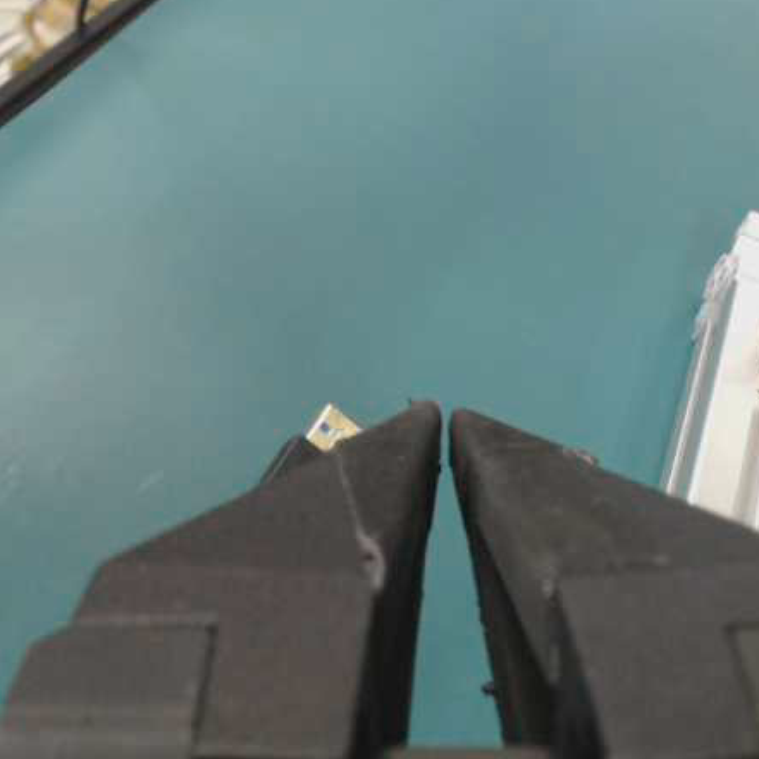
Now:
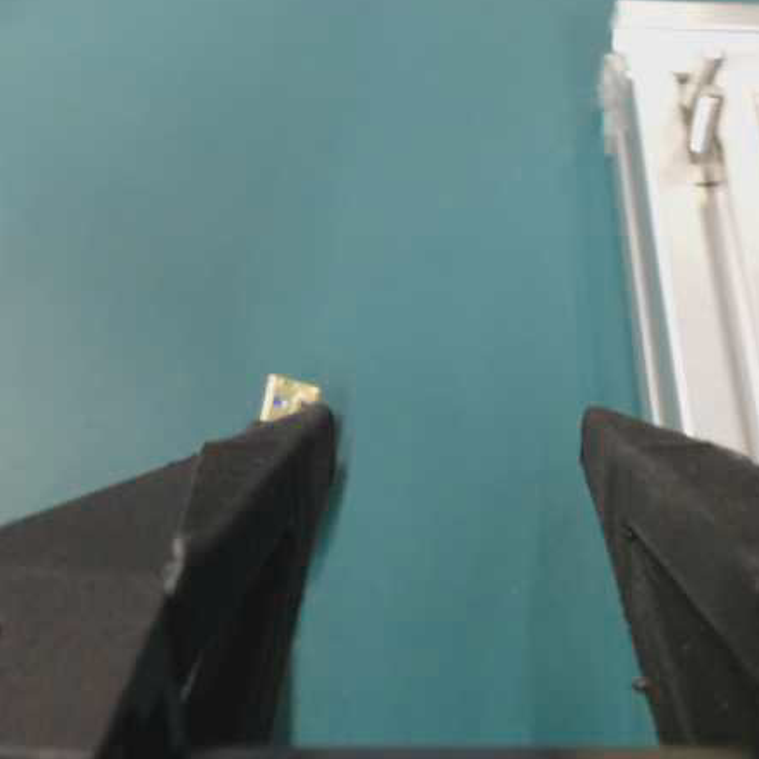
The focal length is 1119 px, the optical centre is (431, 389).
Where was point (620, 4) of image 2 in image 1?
[751, 215]
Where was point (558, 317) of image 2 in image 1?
[595, 458]
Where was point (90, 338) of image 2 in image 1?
[189, 316]
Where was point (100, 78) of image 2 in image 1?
[285, 110]
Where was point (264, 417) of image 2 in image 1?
[310, 437]
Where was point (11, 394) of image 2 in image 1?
[103, 336]
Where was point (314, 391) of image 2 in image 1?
[359, 434]
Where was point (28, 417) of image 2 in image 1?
[110, 359]
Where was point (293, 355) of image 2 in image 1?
[354, 398]
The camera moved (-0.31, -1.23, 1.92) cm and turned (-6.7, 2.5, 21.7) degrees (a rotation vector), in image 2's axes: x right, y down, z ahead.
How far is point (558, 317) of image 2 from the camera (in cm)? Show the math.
Match in image 1: (595, 458)
Lens distortion: small
With the camera's turn undone = (595, 458) rotated by (6.7, -2.5, -21.7) degrees = (536, 274)
Disparity in y = 274 - 317 = -43 px
Pixels from centre = 274 - 389 = -115 px
Depth = (focal length × move down - pixels from centre × move ahead) / disparity = (1119 × (-1.23) - (-115) × 1.92) / (-43) = (-1376.37 - (-220.8)) / (-43) = -1155.57 / (-43) = 26.9 cm
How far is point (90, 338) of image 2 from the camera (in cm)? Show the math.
Match in image 1: (189, 316)
Lens distortion: small
With the camera's turn undone = (189, 316) rotated by (6.7, -2.5, -21.7) degrees = (101, 291)
Disparity in y = 291 - 338 = -47 px
Pixels from centre = 291 - 389 = -98 px
Depth = (focal length × move down - pixels from centre × move ahead) / disparity = (1119 × (-1.23) - (-98) × 1.92) / (-47) = (-1376.37 - (-188.16)) / (-47) = -1188.21 / (-47) = 25.3 cm
